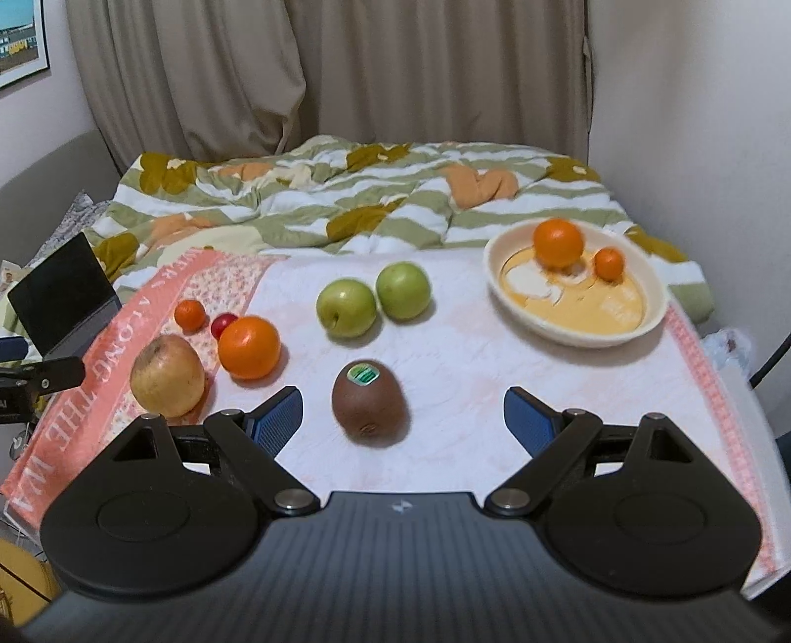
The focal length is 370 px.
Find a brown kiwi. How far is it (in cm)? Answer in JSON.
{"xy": [370, 403], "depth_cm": 24.2}
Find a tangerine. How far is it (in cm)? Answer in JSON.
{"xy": [609, 263], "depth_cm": 35.5}
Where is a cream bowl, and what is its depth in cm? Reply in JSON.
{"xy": [638, 307], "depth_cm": 33.0}
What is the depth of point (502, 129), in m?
1.388
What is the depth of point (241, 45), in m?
1.023
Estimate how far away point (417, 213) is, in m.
0.804
